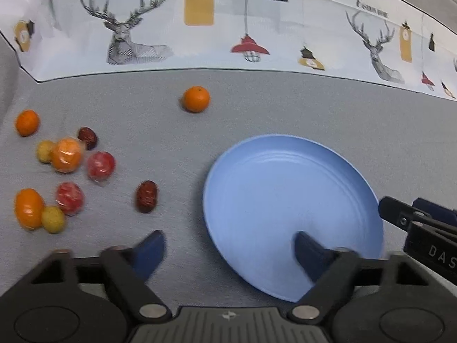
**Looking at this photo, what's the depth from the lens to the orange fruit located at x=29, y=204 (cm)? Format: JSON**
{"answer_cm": 19.5}

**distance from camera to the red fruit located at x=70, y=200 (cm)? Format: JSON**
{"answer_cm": 21.5}

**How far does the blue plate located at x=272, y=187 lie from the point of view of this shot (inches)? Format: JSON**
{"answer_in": 11.3}

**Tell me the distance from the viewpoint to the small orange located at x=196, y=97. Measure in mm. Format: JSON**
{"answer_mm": 345}

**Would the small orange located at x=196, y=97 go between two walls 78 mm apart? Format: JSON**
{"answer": true}

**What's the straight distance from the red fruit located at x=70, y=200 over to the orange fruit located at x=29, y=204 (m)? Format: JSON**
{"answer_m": 0.046}

